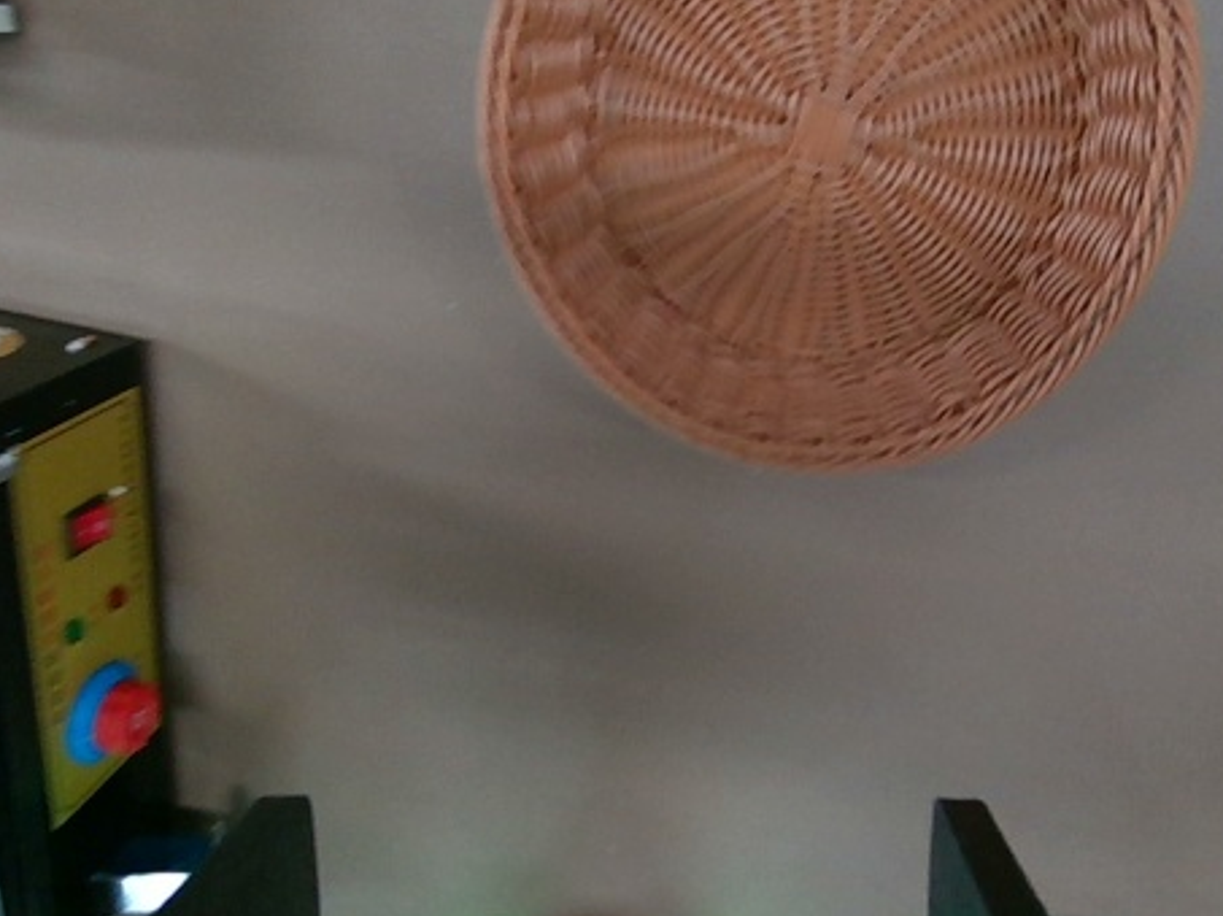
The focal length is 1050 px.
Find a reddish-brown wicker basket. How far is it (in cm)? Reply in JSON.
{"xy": [843, 85], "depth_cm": 46.6}
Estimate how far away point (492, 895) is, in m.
0.702
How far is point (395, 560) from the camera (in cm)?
60.6
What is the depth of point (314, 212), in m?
0.529
